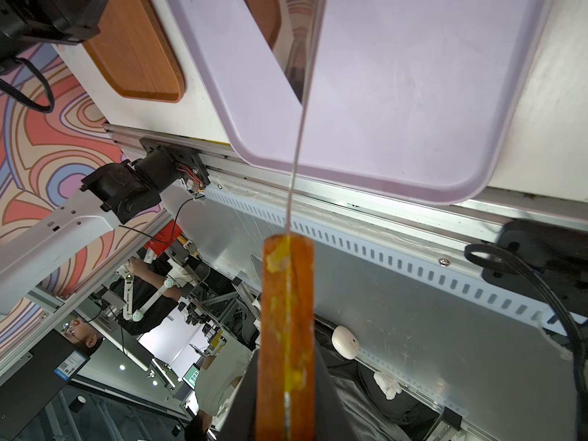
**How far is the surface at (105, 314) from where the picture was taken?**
I'd estimate 828 millimetres.

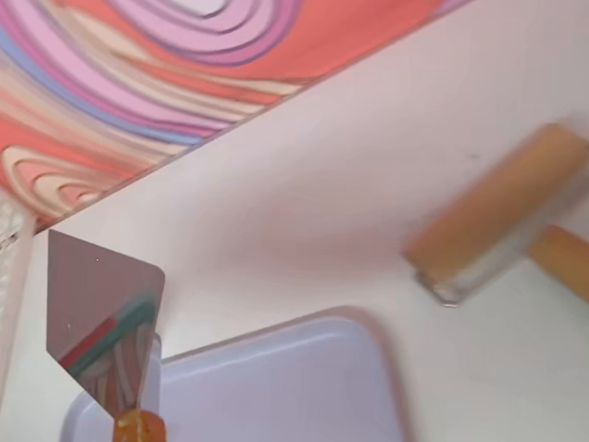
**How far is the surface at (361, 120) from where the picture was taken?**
I'd estimate 485 millimetres.

